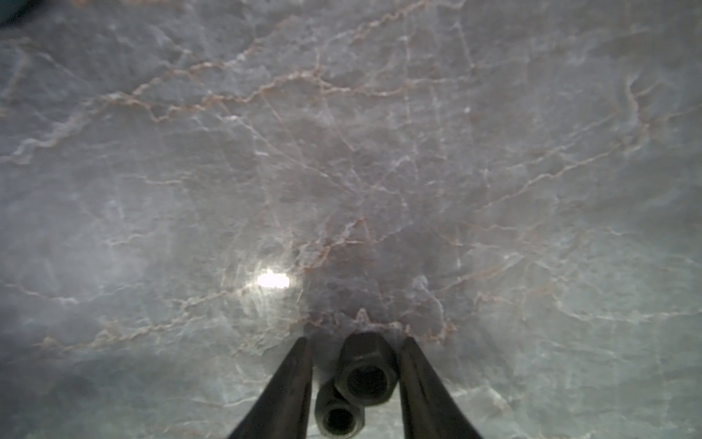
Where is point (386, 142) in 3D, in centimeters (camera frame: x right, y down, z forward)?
(1.1, -2.2, 7.9)

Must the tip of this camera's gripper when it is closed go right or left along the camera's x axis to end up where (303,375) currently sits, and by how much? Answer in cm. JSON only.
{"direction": "left", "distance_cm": 1.7}

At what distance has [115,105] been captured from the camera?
0.08m

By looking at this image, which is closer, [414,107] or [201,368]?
[414,107]

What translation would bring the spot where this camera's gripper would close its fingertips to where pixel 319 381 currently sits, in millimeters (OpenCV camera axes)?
(-13, 12, 4)

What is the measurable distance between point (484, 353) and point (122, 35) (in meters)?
0.16

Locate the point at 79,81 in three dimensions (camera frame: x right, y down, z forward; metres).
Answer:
(-0.084, -0.038, 0.076)

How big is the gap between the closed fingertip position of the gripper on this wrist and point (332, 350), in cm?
0.8

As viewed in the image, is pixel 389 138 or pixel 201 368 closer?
pixel 389 138

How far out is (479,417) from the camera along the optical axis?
0.10 metres

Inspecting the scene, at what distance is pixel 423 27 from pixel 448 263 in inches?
2.75

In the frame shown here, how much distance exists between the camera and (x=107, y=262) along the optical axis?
0.291ft

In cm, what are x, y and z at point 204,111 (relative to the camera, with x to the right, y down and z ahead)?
(-4.6, -3.0, 7.7)

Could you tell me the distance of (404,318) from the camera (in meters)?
0.09

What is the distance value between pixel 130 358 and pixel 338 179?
107 mm

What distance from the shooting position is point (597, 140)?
0.255ft

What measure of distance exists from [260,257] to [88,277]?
6.5 centimetres

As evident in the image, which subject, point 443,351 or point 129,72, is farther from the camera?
point 443,351

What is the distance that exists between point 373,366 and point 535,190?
3.12 inches

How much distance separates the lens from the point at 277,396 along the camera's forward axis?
68mm

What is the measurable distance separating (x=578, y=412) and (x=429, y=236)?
9.7cm

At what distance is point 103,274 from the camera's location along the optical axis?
3.54 inches

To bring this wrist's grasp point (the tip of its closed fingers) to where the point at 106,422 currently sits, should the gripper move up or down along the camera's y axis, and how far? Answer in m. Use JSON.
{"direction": "down", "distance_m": 0.032}

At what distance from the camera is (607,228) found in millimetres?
84

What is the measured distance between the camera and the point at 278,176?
3.20 inches
